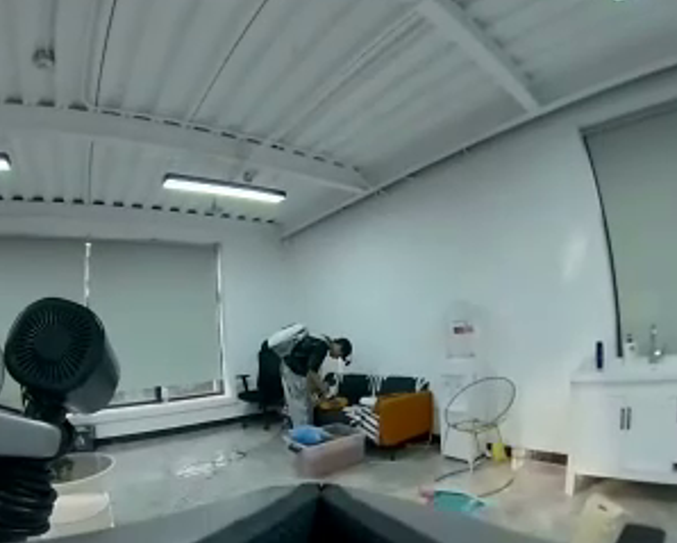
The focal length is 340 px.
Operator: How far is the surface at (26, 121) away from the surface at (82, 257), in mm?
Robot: 2209
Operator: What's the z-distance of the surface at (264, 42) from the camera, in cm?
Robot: 186.6
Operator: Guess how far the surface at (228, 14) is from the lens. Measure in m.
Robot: 1.624
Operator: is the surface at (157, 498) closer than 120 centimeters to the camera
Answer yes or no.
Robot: no
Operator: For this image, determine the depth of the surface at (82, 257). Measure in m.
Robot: 3.573
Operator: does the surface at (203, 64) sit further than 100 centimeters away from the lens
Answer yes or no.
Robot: yes
